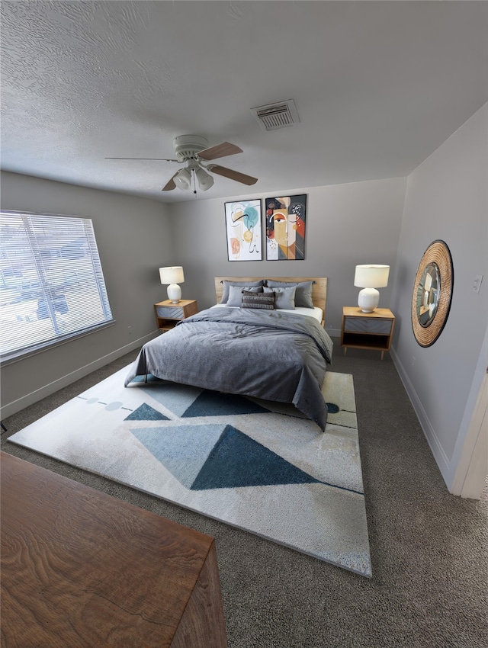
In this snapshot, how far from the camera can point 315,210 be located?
3.74 metres

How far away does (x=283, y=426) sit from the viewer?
2.20 meters

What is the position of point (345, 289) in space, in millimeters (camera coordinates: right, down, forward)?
(1599, -549, 3902)

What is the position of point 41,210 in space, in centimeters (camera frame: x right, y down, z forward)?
(-223, -126, 272)

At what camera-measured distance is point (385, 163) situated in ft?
8.84

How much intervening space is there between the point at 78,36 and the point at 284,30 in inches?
32.7

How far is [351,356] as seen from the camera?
346 cm

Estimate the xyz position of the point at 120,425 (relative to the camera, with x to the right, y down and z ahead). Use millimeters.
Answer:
(-1146, 942, 2281)

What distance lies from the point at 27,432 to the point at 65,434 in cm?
39

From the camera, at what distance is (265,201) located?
3900 millimetres

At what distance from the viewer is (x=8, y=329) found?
97.7 inches

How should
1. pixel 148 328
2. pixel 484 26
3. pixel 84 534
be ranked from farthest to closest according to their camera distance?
pixel 148 328 > pixel 484 26 > pixel 84 534

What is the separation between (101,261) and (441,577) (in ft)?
13.9

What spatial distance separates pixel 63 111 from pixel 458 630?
3.31m

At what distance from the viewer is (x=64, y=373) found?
3.00m

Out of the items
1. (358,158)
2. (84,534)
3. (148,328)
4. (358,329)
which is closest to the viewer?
(84,534)

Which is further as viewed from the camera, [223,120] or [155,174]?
[155,174]

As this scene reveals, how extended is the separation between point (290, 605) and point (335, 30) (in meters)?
2.51

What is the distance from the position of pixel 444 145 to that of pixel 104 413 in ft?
13.0

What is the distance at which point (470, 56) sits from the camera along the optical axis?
1.17 metres

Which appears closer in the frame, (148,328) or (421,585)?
(421,585)

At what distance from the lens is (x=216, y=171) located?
2.10 meters

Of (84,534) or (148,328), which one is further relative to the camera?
(148,328)
